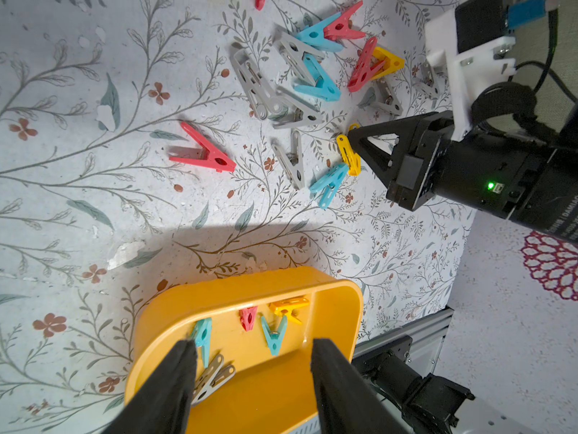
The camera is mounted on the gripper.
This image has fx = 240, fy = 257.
The teal clothespin at pixel [326, 91] is, relative to the gripper in this image, on the right.
Vertical direction in the photo, the teal-blue clothespin at pixel [331, 181] to the teal clothespin at pixel [326, 91]: up.
Sliding the grey clothespin at pixel [263, 98] over to the teal-blue clothespin at pixel [331, 181] would move it in the image in this vertical direction: down.
